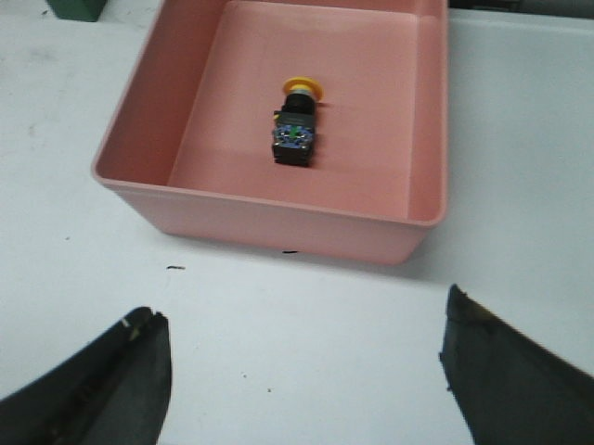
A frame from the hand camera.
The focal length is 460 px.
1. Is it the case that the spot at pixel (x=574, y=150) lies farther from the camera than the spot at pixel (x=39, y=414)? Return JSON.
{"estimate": true}
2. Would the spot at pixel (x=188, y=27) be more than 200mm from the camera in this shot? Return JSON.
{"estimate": true}
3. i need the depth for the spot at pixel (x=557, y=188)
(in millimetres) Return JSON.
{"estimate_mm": 403}
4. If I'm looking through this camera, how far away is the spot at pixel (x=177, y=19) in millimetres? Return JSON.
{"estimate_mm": 411}
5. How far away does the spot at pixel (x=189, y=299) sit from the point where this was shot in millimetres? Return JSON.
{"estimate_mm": 373}
